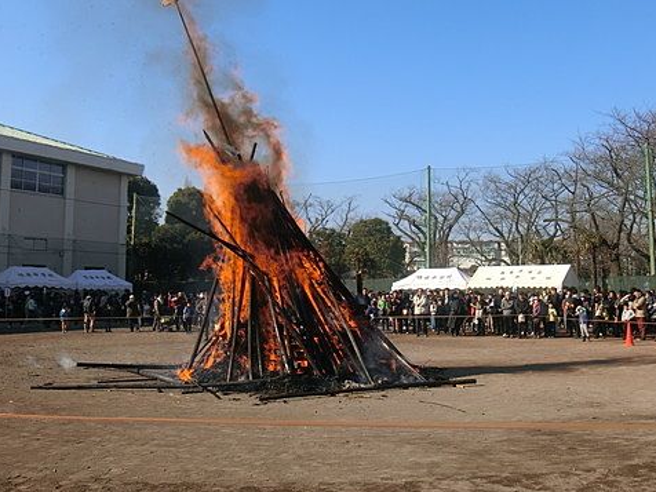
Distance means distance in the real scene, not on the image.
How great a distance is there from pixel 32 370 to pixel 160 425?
7467 millimetres

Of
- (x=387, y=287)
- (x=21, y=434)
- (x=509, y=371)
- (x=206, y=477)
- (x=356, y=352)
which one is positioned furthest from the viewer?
(x=387, y=287)

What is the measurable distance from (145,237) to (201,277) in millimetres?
5603

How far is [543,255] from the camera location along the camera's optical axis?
46667 mm

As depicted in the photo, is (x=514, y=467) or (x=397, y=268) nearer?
(x=514, y=467)

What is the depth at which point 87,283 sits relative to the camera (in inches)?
1414

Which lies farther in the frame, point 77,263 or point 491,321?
point 77,263

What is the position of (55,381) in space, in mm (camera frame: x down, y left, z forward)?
(2402, 4843, 13369)

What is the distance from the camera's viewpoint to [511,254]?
53914 millimetres

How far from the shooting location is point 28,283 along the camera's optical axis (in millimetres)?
33691

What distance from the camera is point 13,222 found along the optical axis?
40833mm

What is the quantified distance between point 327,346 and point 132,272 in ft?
124

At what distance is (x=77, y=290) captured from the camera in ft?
115

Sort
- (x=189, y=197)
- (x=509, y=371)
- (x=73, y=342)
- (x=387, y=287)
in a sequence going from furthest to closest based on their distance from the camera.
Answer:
1. (x=189, y=197)
2. (x=387, y=287)
3. (x=73, y=342)
4. (x=509, y=371)

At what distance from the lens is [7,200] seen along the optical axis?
1594 inches

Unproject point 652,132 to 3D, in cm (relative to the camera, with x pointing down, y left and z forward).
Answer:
(-571, -1642, 3584)

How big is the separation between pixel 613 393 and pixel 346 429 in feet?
16.3

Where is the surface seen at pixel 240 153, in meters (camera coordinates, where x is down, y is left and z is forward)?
(-1.64, 1.55, 13.00)

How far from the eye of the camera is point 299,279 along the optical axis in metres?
12.5

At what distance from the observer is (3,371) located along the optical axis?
586 inches

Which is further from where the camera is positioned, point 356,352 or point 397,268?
point 397,268

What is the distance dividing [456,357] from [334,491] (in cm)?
1228

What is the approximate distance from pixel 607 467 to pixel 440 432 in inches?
86.3
